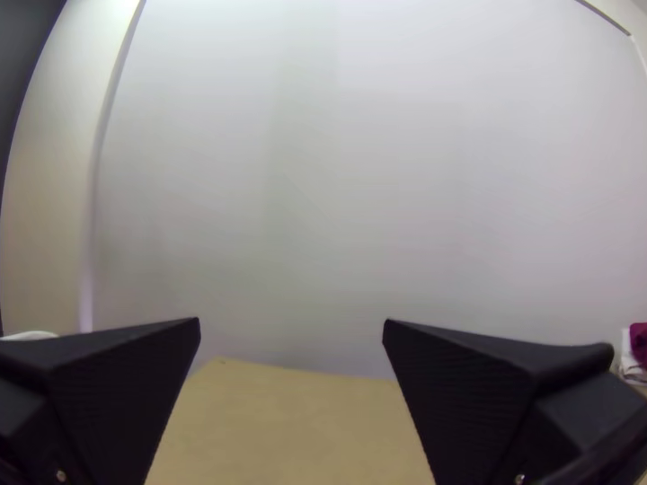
the spot at pixel (340, 112) camera range - 622 mm
Distance (the spot at pixel (362, 20), the spot at pixel (354, 40)) - 75 mm
d(the spot at pixel (106, 135), the spot at pixel (340, 112)) - 612 mm
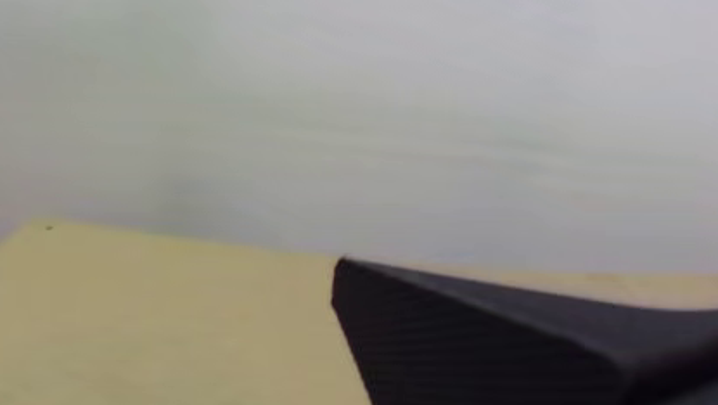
the spot at pixel (130, 179) camera range - 609 mm
Distance (the spot at pixel (244, 109), the spot at pixel (130, 179)) - 146 mm
d(the spot at pixel (14, 355), the spot at pixel (476, 156)) - 500 mm
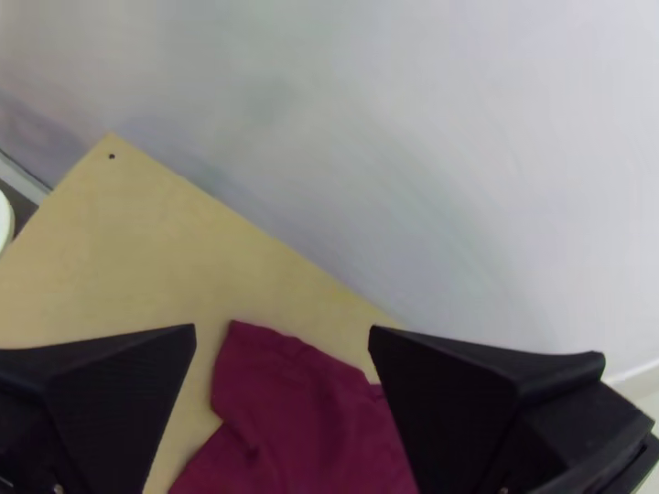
the spot at pixel (267, 13) camera range - 222 mm
Distance (the spot at pixel (339, 399), the spot at pixel (418, 111)) - 310 mm
d(the spot at pixel (156, 249), the spot at pixel (45, 228)) - 113 mm
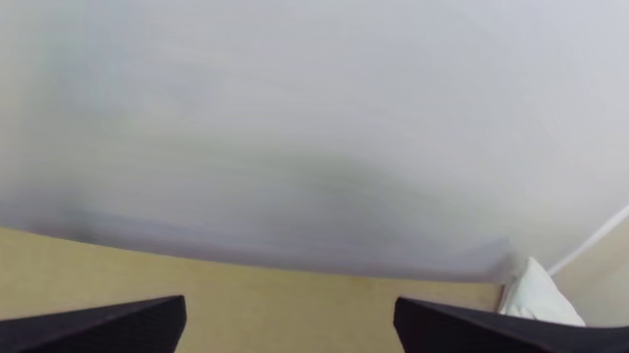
the spot at pixel (166, 26) camera range - 290 mm
Distance (the spot at pixel (299, 315), the spot at pixel (313, 77)) - 316 mm
d(the spot at pixel (569, 241), the spot at pixel (214, 325)) - 1032 mm
